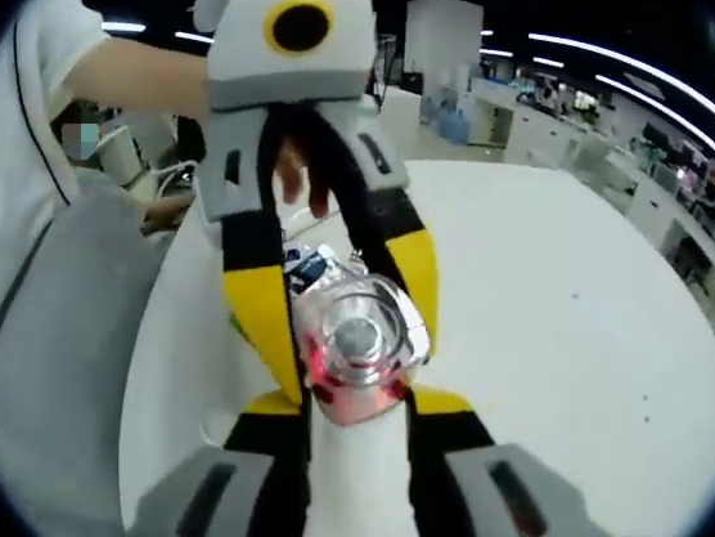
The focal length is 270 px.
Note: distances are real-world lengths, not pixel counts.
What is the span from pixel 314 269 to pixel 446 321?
6.62 inches

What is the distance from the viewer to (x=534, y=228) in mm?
426

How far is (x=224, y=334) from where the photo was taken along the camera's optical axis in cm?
26.2

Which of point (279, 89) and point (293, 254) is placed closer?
point (279, 89)

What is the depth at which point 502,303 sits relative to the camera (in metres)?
0.297

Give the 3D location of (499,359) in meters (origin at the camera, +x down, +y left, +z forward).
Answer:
(0.095, -0.147, 0.241)

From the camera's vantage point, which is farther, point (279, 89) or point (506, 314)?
point (506, 314)

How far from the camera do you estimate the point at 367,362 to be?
7.8 centimetres

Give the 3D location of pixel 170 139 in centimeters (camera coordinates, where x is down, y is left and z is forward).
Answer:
(-92.1, 134.7, 142.9)

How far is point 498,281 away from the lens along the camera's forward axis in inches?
12.82

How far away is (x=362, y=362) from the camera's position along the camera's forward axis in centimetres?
7.8

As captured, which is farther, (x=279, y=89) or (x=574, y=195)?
(x=574, y=195)

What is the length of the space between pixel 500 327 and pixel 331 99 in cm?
28.0

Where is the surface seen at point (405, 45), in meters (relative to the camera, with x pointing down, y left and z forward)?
(-3.502, -0.743, 3.120)

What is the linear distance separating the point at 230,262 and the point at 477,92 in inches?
146.79

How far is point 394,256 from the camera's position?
9.6 centimetres

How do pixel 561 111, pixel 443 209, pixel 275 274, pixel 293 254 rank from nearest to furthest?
pixel 275 274 → pixel 293 254 → pixel 443 209 → pixel 561 111

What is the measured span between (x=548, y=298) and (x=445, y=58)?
451.0 centimetres

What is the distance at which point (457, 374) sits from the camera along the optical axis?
23.4 centimetres

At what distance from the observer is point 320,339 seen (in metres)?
0.082

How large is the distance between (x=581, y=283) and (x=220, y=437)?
1.682ft

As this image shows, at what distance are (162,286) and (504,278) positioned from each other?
0.474 metres

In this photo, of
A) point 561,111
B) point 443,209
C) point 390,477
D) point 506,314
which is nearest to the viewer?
point 390,477
